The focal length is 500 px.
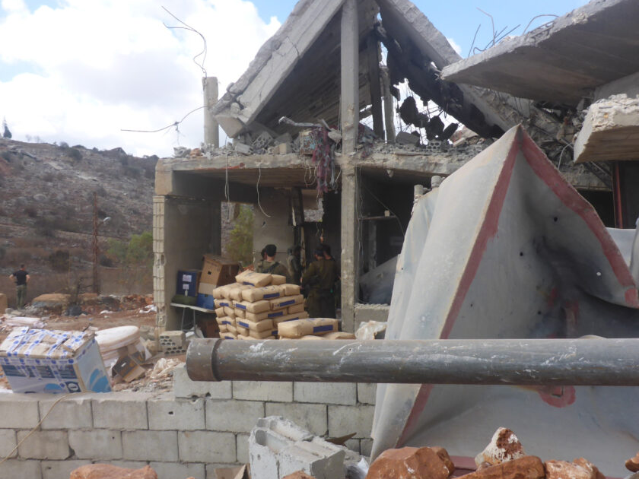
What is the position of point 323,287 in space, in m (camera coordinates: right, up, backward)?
(0.07, -0.83, -8.63)

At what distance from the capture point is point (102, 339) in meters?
6.78

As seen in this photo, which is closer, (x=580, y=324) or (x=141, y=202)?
(x=580, y=324)

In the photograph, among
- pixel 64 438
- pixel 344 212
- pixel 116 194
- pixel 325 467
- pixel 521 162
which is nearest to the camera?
pixel 521 162

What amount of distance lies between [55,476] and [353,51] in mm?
6673

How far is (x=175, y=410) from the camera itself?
479 centimetres

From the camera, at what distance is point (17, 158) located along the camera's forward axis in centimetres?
3439

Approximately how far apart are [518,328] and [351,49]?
242 inches

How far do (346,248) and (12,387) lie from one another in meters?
4.46

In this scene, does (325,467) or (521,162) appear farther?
(325,467)

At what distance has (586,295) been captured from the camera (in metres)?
2.74

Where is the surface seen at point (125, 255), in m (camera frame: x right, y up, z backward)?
(-6.42, -0.54, -16.76)

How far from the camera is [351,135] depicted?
7514 mm

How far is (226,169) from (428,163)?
3217 mm

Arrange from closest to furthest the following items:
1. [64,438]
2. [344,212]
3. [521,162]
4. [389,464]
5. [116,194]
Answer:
[389,464], [521,162], [64,438], [344,212], [116,194]

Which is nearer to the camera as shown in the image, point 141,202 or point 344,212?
point 344,212

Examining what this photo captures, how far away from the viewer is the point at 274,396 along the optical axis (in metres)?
4.57

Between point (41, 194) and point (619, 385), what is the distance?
34.7 metres

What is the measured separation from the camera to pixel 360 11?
27.8 feet

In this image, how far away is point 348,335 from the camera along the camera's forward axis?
184 inches

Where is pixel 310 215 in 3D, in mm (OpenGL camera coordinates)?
(-259, 721, -15090)

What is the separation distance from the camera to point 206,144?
27.7ft

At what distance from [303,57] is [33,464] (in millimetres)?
6603
